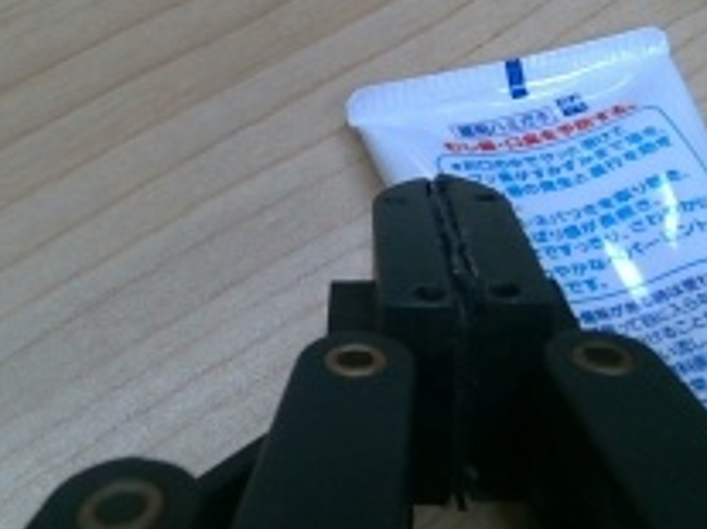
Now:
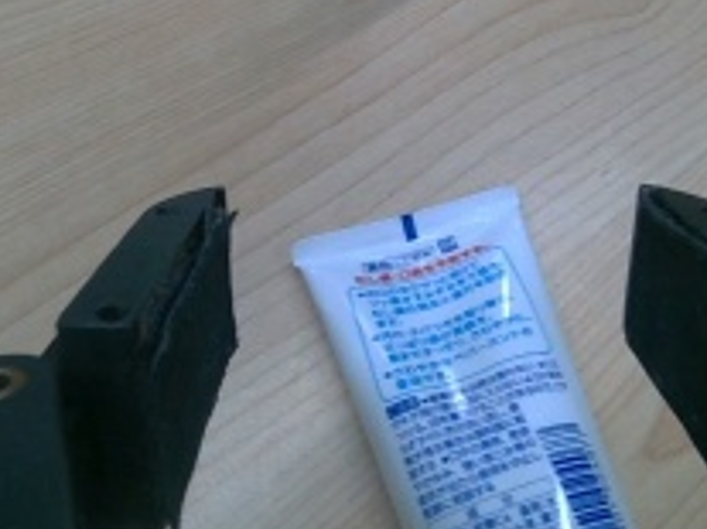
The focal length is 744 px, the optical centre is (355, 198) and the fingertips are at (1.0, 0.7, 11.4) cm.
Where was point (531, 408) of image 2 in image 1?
out of view
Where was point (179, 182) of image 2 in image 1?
[195, 3]
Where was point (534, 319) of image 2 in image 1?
out of view
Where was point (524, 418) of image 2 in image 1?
out of view
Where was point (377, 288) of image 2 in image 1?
[478, 159]
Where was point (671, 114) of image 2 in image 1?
out of view
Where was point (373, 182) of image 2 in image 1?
[471, 17]
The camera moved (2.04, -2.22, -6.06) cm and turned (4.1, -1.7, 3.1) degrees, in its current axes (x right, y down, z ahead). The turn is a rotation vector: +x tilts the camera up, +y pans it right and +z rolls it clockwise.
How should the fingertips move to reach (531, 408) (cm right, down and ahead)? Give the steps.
In image 1: out of view, so can't triangulate
Depth by eye ≈ 16.0 cm
Right of the camera = (x - centre x) · depth / focal length = (531 - 355) · 16.0 / 744 = 3.8 cm
Down from the camera = (y - centre y) · depth / focal length = (408 - 198) · 16.0 / 744 = 4.5 cm
Offset = (right, down, depth) - fingertips = (3.8, 4.5, 16.0) - (1.0, 0.7, 11.4) = (2.8, 3.8, 4.6) cm
Would the fingertips close on that exact spot? no
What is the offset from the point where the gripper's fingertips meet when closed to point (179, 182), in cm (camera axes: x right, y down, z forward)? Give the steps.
In image 1: (195, 3)
Lens distortion: small
Without the rotation = (195, 3) rotated by (-4.1, 1.7, -3.1) degrees = (212, 68)
Disparity in y = 68 - 182 = -114 px
Pixels from centre = 68 - 198 = -130 px
Depth = (focal length · move down - pixels from centre · move ahead) / disparity = (744 · (-2.22) - (-130) · (-6.06)) / (-114) = (-1651.68 - 787.8) / (-114) = -2439.48 / (-114) = 21.4 cm
Right of the camera = (x - centre x) · depth / focal length = (179 - 355) · 21.4 / 744 = -5.1 cm
Down from the camera = (y - centre y) · depth / focal length = (182 - 198) · 21.4 / 744 = -0.5 cm
Offset = (right, down, depth) - fingertips = (-5.1, -0.5, 21.4) - (1.0, 0.7, 11.4) = (-6.1, -1.2, 10.0) cm
Would the fingertips close on that exact spot? no
